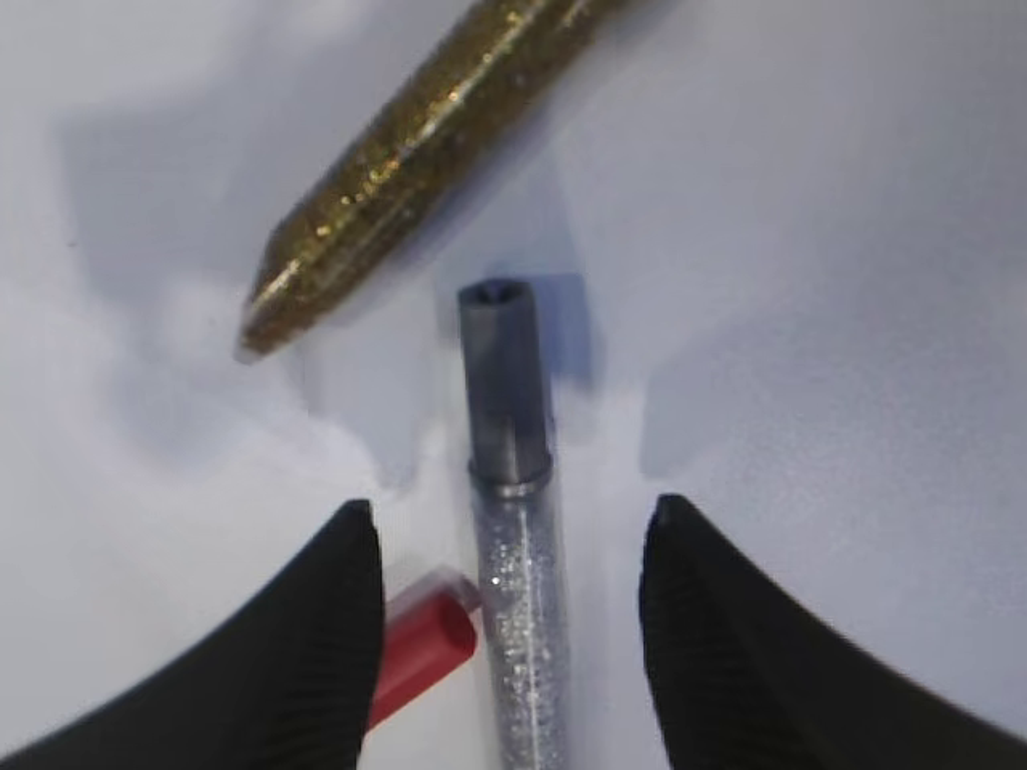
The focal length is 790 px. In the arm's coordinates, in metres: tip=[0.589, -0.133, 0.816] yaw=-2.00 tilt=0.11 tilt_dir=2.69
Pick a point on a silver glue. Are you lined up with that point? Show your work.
Silver glue: pixel (517, 562)
Where the gripper would land: (509, 504)
Offset right in the picture ~ 0.001 m
Offset up in the picture ~ -0.013 m
Picture right, in the arm's axes = (cos(yaw), sin(yaw)) = (cos(-2.00), sin(-2.00)) = (-0.416, -0.909)
Picture up, in the arm's axes = (-sin(yaw), cos(yaw)) = (0.909, -0.416)
Move = offset right * picture right + offset up * picture up = 0.001 * (-0.416, -0.909) + (-0.013) * (0.909, -0.416) = (-0.012, 0.004) m
New position = tip + move = (0.589, -0.133) + (-0.012, 0.004) = (0.577, -0.129) m
Distance to move = sqrt((-0.012)**2 + 0.004**2) = 0.013 m
Lined up (within 0.02 m)? 0.013 < 0.02, so yes
